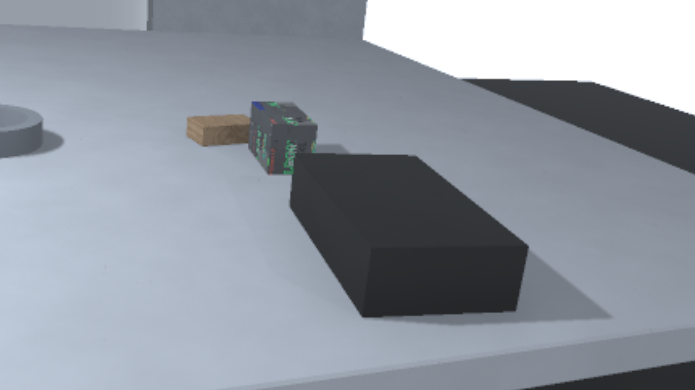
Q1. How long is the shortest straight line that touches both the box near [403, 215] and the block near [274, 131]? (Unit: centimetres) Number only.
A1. 8.3

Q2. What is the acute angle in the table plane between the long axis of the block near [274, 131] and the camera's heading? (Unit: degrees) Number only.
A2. 21

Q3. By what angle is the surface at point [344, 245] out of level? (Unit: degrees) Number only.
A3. 90

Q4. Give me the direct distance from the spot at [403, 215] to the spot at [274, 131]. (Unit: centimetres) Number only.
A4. 22.4

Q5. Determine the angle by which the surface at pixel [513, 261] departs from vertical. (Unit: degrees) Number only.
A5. 0

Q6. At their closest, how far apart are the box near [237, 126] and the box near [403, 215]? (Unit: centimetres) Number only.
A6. 17.3

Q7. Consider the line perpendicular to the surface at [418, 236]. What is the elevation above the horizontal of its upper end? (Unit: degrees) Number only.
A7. 90

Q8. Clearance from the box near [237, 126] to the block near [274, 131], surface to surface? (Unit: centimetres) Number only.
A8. 1.3

